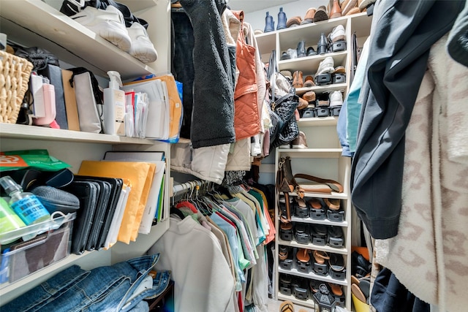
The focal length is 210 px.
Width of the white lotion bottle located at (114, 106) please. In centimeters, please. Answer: 7.0
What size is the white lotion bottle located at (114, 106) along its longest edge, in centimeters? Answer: 20.3
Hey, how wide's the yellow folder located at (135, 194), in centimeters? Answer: 24.7
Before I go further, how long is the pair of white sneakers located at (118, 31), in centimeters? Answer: 26.7
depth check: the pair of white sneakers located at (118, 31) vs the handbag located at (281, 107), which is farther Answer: handbag
